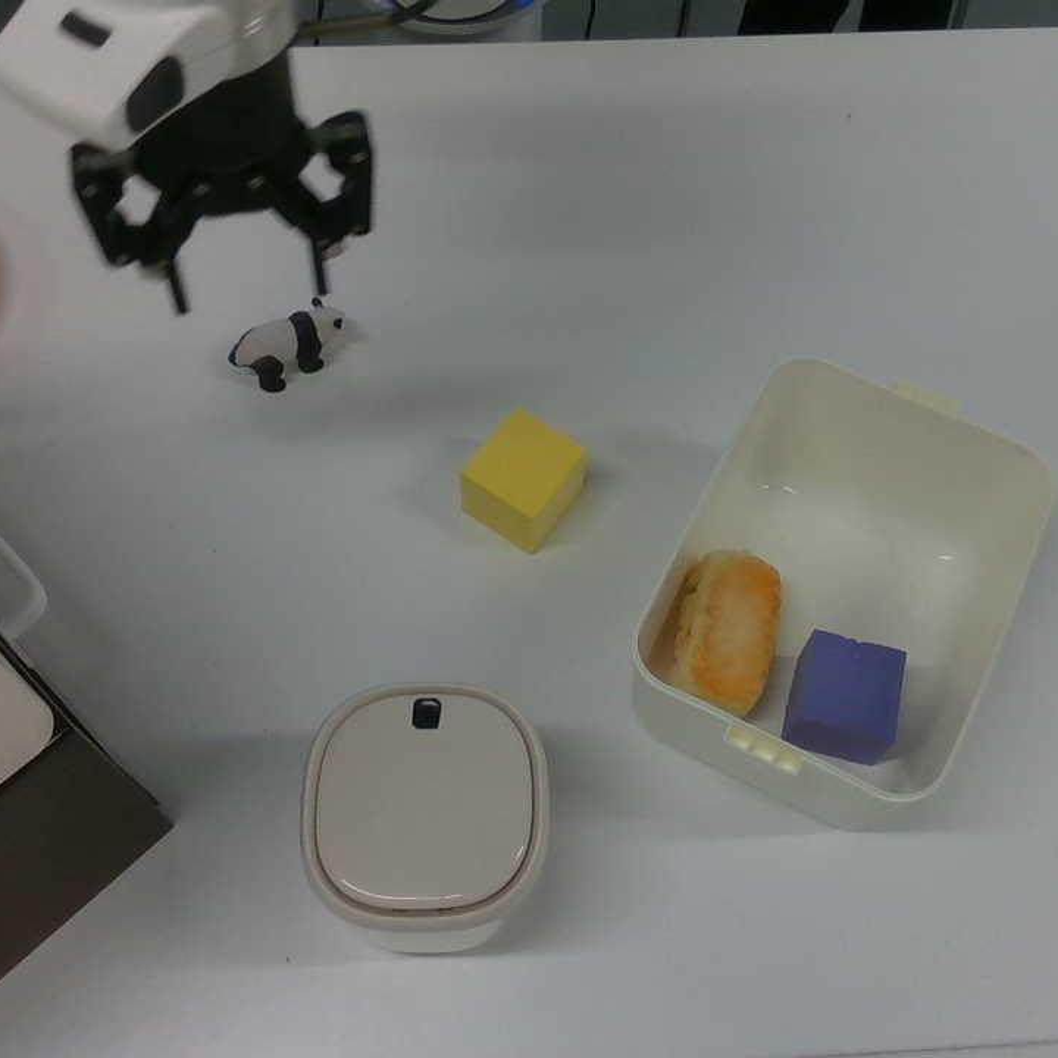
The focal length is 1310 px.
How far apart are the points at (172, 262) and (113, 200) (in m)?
0.048
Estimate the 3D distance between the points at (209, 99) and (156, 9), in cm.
5.3
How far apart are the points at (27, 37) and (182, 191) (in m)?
0.124
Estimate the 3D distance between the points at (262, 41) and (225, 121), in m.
0.044
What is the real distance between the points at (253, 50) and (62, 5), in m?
0.072
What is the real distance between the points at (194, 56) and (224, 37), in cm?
1.4
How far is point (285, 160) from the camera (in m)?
0.618
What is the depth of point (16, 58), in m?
0.496
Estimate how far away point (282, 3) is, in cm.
52.5
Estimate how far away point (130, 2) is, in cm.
49.6
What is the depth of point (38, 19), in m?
0.499
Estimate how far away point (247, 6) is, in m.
0.509
